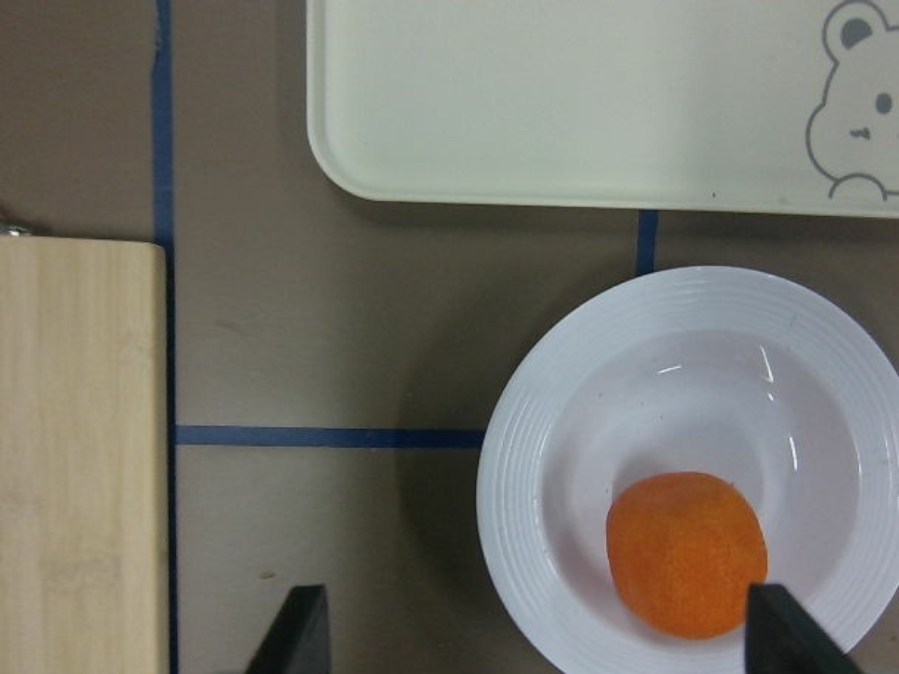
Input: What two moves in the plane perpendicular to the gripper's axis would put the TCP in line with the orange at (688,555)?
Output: 8.0 centimeters right, 4.7 centimeters down
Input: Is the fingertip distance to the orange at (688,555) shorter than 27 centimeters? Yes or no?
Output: yes
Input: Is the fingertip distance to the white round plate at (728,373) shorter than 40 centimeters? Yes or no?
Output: yes
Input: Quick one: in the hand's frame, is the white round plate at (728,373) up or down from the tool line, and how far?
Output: 2.7 centimeters up
